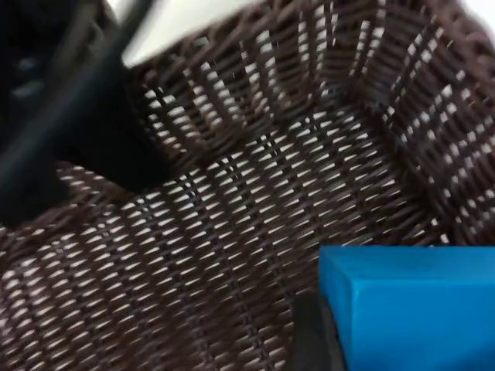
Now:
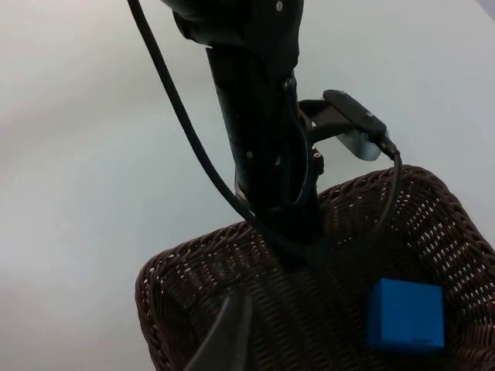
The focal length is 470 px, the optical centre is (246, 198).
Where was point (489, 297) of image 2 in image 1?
out of view
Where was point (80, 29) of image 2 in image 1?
out of view
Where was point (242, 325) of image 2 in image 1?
on the gripper
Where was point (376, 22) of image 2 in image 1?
out of view
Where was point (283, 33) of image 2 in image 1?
moved
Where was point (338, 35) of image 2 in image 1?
out of view
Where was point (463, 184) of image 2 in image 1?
out of view
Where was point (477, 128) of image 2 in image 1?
out of view
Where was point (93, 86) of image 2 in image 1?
out of view
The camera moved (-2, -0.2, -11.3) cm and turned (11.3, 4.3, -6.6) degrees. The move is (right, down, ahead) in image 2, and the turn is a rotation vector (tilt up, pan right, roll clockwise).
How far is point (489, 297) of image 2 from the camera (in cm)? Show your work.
Match in image 1: out of view, so can't triangulate
Depth by eye ≈ 41.0 cm
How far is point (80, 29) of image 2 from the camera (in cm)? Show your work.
Match in image 1: out of view, so can't triangulate
Depth by eye ≈ 59.7 cm
